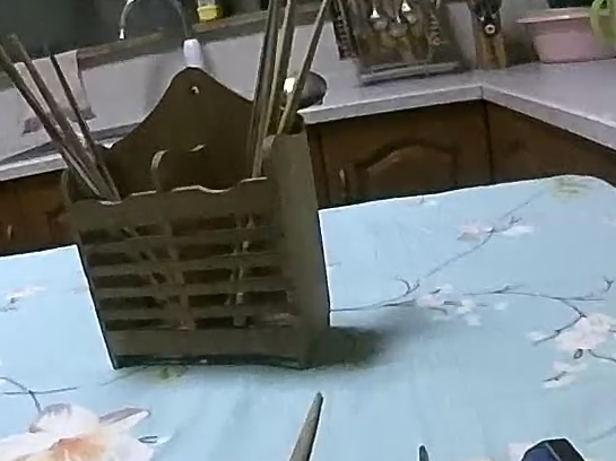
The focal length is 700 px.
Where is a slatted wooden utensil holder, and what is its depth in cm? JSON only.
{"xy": [209, 262], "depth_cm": 41.9}
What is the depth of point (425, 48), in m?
1.712
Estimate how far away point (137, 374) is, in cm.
44.6
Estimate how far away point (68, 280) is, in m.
0.702
